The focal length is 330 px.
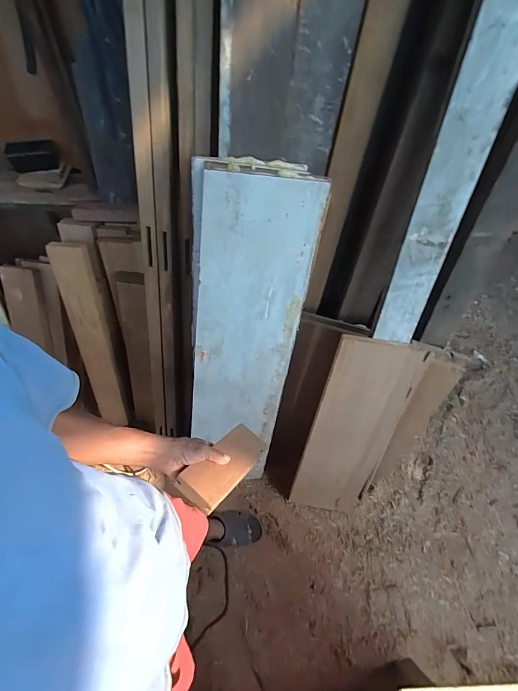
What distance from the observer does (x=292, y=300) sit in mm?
866

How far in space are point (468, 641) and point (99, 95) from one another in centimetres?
205.0

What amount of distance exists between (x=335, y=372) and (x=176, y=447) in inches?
21.15

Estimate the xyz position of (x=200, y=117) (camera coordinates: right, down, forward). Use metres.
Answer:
(-0.127, -0.492, 0.702)

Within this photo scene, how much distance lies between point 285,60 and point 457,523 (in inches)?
65.27

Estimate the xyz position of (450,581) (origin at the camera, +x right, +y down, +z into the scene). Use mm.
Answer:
(724, 894, 1234)

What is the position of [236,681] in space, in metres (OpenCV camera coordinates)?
(-0.069, 1.037, 1.006)

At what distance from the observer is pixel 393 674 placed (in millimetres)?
991

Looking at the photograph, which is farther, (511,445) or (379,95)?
(511,445)

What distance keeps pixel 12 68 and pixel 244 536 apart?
5.285 ft

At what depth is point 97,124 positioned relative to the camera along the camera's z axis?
908 mm

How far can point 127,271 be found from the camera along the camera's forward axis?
1.017 metres

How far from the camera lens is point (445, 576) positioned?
1243 mm

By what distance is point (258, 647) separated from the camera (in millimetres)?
1071

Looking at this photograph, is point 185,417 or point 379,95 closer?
point 379,95

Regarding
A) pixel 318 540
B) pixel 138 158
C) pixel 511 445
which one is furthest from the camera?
pixel 511 445

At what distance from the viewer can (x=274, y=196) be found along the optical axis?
69.8cm

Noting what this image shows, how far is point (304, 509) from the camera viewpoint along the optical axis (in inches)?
51.61

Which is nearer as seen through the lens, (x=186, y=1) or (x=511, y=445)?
(x=186, y=1)

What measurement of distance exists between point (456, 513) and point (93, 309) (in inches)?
63.96

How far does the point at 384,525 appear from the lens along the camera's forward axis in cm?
131.4

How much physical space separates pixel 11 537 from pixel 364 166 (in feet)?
4.143

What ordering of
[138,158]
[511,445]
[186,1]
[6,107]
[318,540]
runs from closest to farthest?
[186,1] < [138,158] < [6,107] < [318,540] < [511,445]
